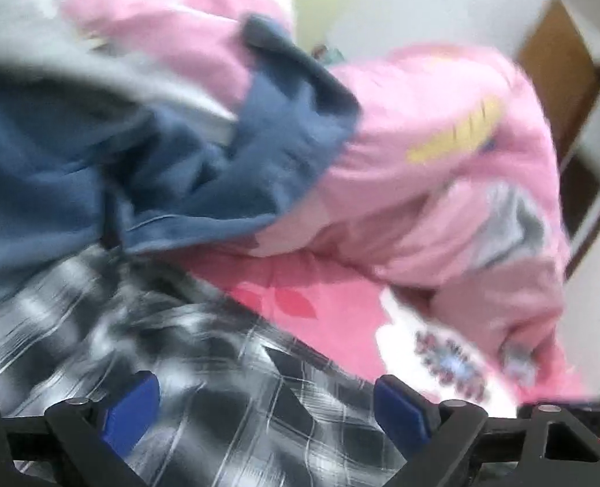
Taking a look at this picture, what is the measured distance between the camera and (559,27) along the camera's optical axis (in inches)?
74.75

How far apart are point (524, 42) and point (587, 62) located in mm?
524

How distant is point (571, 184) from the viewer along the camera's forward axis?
246.0 cm

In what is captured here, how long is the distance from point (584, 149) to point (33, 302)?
308.5 cm

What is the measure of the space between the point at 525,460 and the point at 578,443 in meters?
0.018

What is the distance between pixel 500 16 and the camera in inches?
85.94

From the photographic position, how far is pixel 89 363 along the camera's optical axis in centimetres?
16.3

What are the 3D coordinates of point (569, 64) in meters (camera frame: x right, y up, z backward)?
(1.591, 1.076, -2.021)

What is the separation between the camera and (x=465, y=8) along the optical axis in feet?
7.213

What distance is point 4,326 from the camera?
14.2cm

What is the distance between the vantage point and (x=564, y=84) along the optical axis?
2.078 metres

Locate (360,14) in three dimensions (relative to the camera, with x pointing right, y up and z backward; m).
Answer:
(0.366, 1.334, -2.248)

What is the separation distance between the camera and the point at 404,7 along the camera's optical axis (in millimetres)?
2233

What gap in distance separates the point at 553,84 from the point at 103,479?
8.775 feet

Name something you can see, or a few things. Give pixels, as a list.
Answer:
- pink sheet [322,326]
- black-and-white checked shirt [172,360]
- crumpled dark blue garment [33,169]
